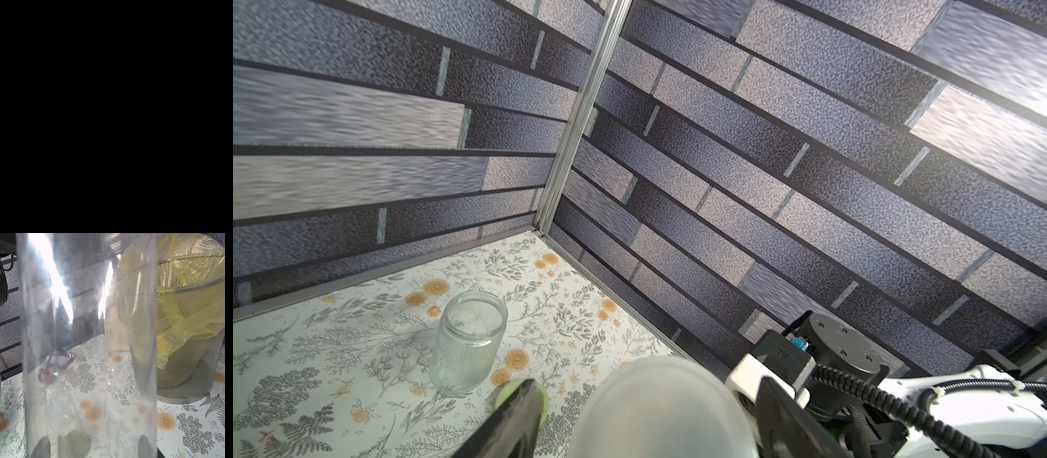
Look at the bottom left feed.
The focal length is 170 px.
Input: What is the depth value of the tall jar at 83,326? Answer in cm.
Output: 5.9 cm
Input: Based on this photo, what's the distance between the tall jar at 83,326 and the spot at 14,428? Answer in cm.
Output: 51.0 cm
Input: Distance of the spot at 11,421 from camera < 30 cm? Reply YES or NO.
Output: NO
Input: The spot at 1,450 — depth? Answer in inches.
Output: 15.3 in
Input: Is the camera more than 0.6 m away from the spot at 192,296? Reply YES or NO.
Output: NO
